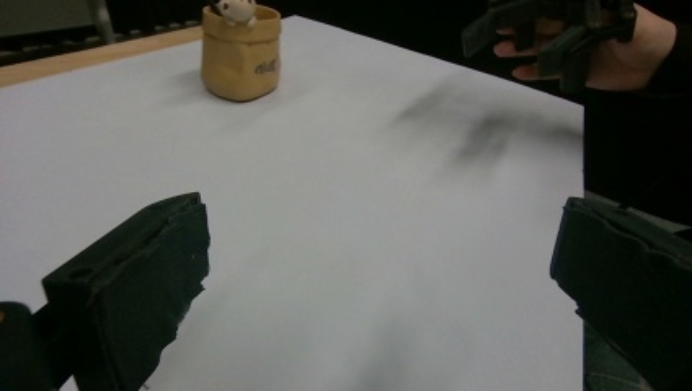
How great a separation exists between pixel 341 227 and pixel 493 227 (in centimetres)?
11.8

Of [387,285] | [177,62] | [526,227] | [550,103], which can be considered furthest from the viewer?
[550,103]

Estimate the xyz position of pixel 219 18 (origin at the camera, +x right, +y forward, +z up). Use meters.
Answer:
(-0.113, 0.318, 0.160)

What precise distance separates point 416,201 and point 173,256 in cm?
22.6

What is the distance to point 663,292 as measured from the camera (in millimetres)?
63

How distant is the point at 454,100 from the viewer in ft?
1.470

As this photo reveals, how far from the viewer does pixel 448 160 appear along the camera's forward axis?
0.334m

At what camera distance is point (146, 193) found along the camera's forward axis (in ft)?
0.797

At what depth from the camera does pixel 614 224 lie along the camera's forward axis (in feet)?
0.241

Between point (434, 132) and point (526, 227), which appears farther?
point (434, 132)

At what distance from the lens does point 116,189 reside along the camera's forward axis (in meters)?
0.242

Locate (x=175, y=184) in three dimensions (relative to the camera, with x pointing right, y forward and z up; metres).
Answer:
(-0.122, 0.254, 0.007)

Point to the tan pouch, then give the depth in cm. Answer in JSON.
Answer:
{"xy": [240, 52], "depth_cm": 33.2}

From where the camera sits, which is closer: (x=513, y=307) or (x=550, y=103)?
(x=513, y=307)

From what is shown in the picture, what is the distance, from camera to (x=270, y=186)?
10.53 inches

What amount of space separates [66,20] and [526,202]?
1.861 meters

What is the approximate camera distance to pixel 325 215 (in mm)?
252

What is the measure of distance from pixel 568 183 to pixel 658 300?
315 mm
